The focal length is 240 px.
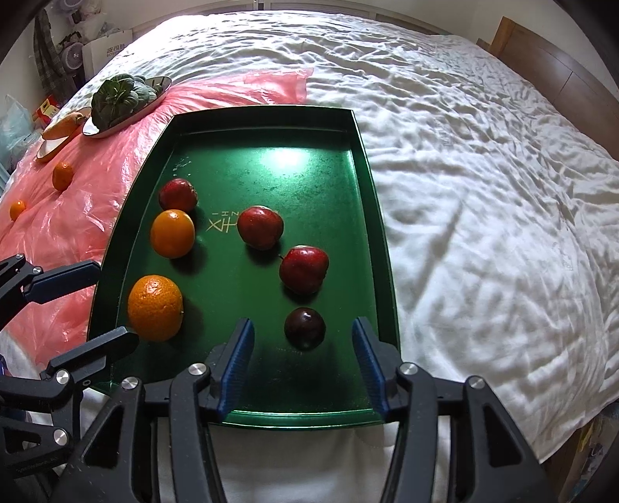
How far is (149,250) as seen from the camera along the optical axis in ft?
0.584

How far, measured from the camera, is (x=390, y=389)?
0.069 metres

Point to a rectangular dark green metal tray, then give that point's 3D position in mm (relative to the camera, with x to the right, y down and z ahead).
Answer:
(372, 202), at (51, -40, 189)

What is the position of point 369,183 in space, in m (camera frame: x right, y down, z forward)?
(0.051, -0.057, 0.192)

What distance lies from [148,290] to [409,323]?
18.1 centimetres

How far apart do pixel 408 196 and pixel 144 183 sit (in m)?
0.263

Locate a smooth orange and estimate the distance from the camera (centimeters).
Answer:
(173, 234), 15.5 centimeters

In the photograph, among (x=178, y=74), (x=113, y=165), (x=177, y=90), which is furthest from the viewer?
(x=178, y=74)

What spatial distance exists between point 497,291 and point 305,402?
189 mm

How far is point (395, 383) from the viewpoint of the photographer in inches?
2.79

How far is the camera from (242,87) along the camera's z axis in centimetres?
28.3

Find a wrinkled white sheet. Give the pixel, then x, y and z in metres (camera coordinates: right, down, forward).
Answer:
(485, 174), at (0.252, -0.112, 0.263)

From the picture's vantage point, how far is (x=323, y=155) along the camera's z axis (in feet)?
0.798

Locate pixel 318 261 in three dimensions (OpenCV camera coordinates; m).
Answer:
(0.006, 0.006, 0.154)

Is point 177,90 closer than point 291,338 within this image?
No

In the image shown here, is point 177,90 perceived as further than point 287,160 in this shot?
Yes

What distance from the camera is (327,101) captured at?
28.6cm

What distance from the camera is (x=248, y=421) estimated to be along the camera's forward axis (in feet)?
0.378

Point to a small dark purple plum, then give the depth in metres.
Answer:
[304,327], 0.143 metres

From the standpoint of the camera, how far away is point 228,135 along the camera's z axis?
9.91 inches

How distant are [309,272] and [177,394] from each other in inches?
4.23
